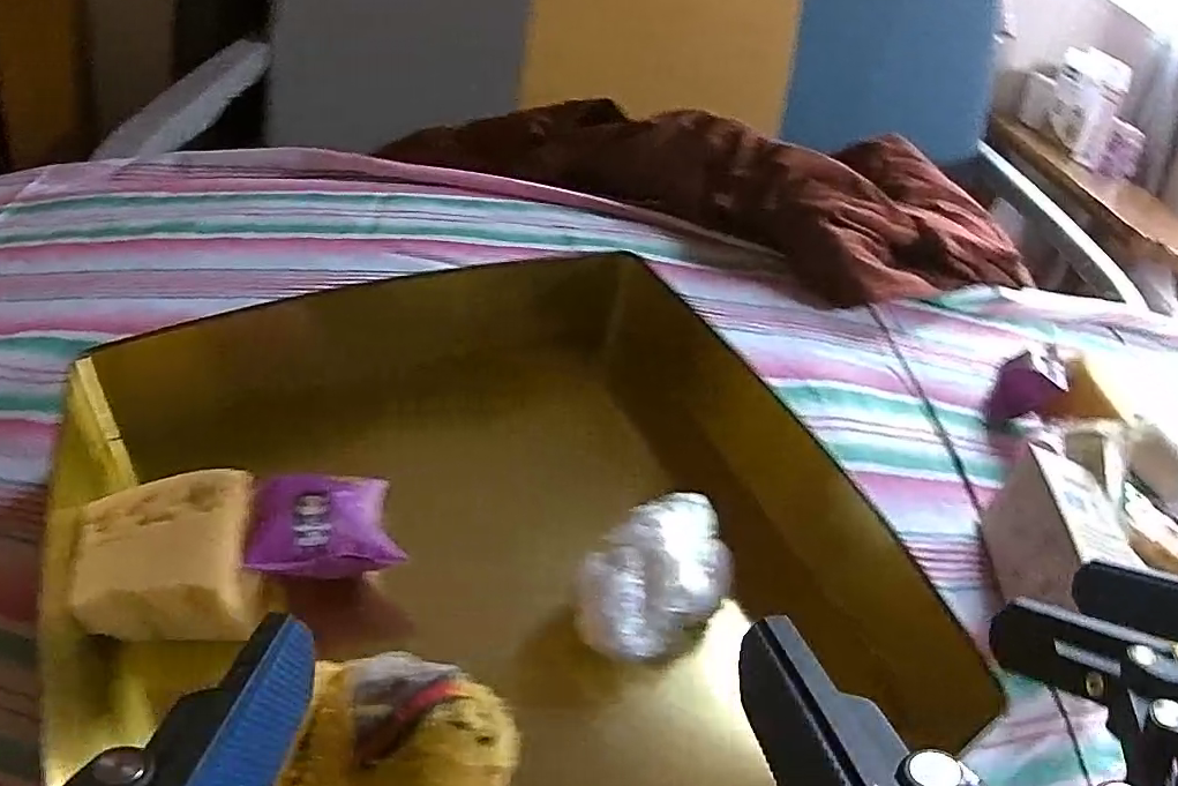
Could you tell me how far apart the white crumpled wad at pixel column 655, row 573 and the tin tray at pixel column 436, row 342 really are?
Estimated: 16.4 centimetres.
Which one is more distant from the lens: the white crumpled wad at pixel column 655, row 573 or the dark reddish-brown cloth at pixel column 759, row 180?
The dark reddish-brown cloth lies farther out.
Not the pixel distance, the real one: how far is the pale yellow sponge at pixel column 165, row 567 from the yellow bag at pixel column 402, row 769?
That's roughly 11.0 centimetres.
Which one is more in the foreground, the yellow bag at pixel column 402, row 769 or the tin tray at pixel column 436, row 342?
The yellow bag is nearer the lens.
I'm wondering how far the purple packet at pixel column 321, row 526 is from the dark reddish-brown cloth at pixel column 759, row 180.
Roughly 38.4 centimetres.
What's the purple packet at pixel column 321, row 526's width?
4.8 centimetres or so.
